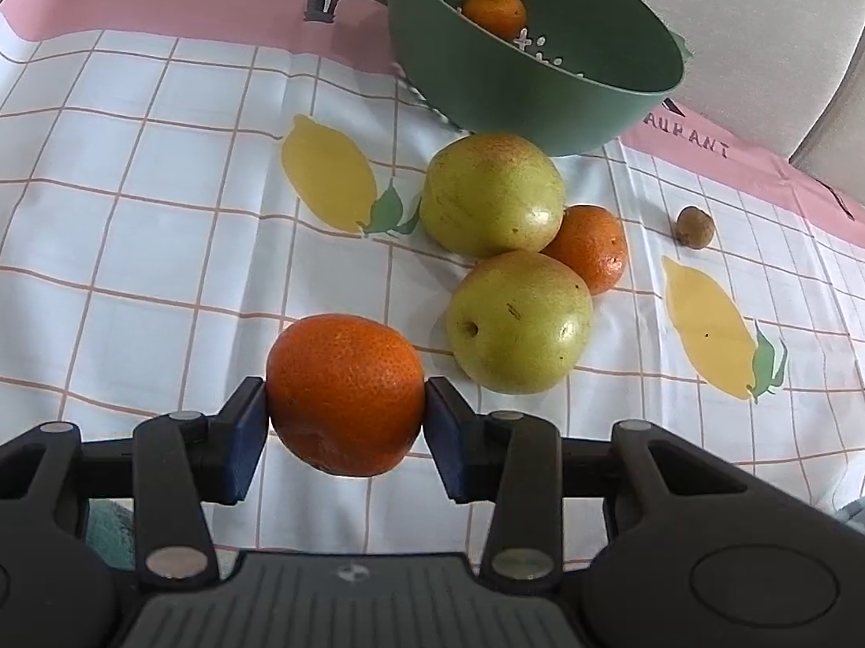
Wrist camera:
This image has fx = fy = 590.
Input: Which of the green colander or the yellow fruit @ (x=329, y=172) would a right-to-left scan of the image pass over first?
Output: the green colander
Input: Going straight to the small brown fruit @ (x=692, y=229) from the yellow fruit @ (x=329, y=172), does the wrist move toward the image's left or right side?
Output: right
